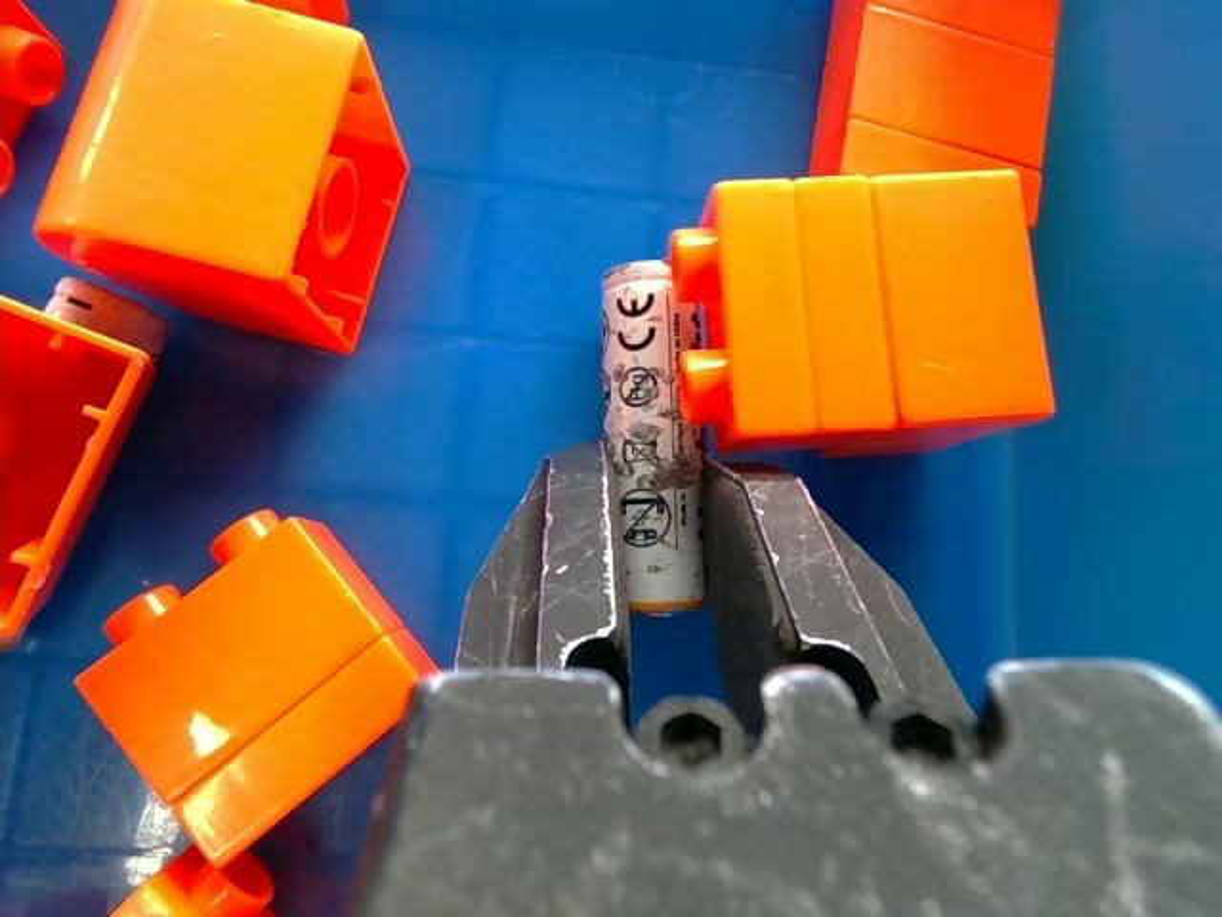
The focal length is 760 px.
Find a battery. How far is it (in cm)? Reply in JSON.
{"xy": [655, 453], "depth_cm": 10.4}
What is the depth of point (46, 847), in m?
0.111
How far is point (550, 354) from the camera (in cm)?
13.3
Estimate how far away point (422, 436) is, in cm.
12.8
